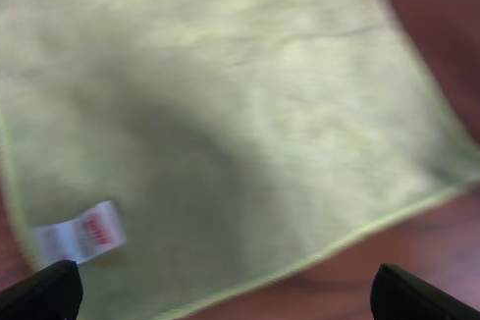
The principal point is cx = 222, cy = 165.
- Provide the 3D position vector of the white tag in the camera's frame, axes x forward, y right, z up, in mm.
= [147, -69, -35]
